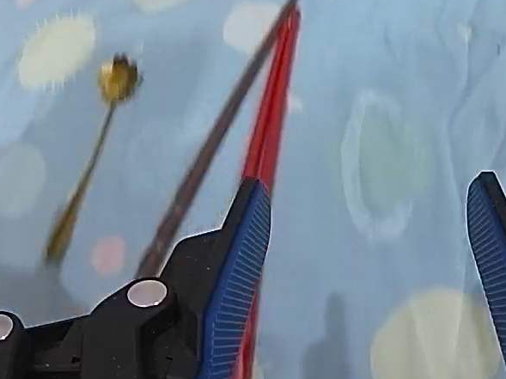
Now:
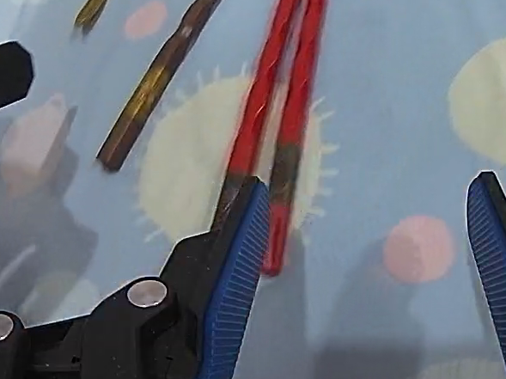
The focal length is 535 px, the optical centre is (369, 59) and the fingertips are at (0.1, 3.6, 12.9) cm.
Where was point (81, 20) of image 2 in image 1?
[52, 252]
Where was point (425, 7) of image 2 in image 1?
[352, 259]
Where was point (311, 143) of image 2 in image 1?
out of view
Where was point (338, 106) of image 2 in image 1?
[276, 358]
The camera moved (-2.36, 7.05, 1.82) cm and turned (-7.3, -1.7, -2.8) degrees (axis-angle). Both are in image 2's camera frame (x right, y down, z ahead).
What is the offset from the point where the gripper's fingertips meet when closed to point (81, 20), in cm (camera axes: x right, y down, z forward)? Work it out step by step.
Match in image 1: (52, 252)
Lens distortion: too large to triangulate
Depth by eye: about 20.3 cm
Right of the camera: about -12.2 cm
Down from the camera: about -1.7 cm
Offset = (right, down, depth) - fingertips = (-12.2, -1.7, 20.3) - (0.1, 3.6, 12.9) = (-12.3, -5.3, 7.4) cm
Would the fingertips close on that exact spot? no
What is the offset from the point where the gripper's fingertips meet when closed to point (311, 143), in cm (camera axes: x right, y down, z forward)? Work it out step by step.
Match in image 1: out of view, so can't triangulate
Depth by eye: about 16.1 cm
Right of the camera = (x - centre x) * depth / focal length = (311 - 369) * 16.1 / 535 = -1.7 cm
Down from the camera = (y - centre y) * depth / focal length = (143 - 59) * 16.1 / 535 = 2.5 cm
Offset = (right, down, depth) - fingertips = (-1.7, 2.5, 16.1) - (0.1, 3.6, 12.9) = (-1.8, -1.1, 3.2) cm
Would the fingertips close on that exact spot? no
